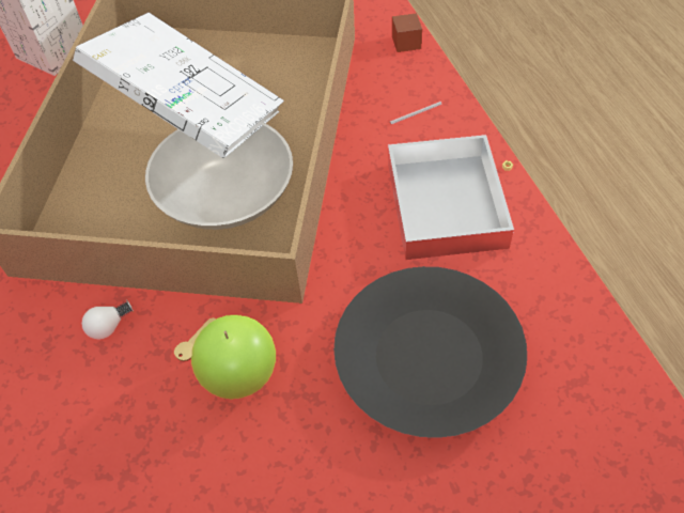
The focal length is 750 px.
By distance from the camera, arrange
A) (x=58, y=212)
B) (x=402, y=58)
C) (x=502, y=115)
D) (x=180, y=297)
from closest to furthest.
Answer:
(x=180, y=297) < (x=58, y=212) < (x=402, y=58) < (x=502, y=115)

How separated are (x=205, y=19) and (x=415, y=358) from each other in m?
0.539

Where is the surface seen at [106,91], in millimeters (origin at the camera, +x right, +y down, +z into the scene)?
(-284, -199, 918)

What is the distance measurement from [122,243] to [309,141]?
0.259 metres

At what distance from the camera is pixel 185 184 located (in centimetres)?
81.6

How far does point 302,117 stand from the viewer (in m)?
0.878

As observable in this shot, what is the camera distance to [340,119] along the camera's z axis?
0.877m

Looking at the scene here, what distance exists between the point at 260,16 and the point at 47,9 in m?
0.248

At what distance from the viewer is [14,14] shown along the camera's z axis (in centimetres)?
88.3

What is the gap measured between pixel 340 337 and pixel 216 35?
483 mm

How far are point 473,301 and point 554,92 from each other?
132.1 cm

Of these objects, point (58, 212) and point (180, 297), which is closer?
point (180, 297)

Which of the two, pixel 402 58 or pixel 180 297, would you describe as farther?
pixel 402 58

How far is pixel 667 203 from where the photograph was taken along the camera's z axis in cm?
165.7

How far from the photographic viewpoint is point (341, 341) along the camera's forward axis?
683 mm

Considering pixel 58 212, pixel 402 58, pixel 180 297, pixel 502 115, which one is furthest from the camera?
pixel 502 115

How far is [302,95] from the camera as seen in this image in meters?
0.899

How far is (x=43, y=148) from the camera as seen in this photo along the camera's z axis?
80.4 centimetres

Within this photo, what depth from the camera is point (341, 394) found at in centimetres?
67.5

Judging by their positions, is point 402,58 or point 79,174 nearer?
point 79,174

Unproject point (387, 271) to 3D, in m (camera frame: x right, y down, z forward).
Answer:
(0.045, 0.016, 0.750)

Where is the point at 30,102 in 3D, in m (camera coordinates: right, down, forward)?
(-0.373, -0.185, 0.917)

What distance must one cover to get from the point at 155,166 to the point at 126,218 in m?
0.063
